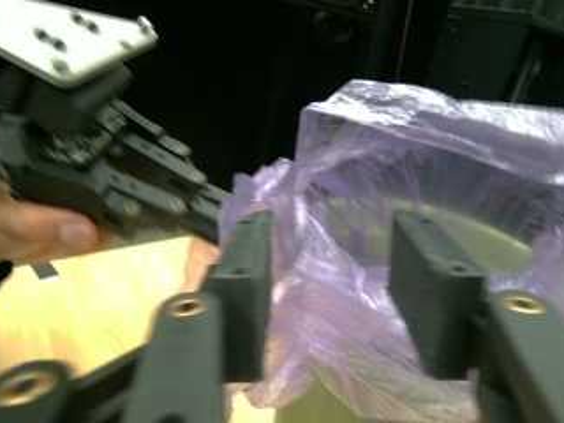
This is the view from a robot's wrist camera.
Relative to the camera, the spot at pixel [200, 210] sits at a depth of 216 mm.
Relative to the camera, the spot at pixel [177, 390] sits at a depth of 50 mm.
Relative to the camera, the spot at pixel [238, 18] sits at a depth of 1284 mm.
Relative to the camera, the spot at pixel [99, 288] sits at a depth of 473 mm.
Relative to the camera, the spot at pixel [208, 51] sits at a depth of 1281 mm.
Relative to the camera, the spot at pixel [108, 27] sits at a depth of 196 mm.
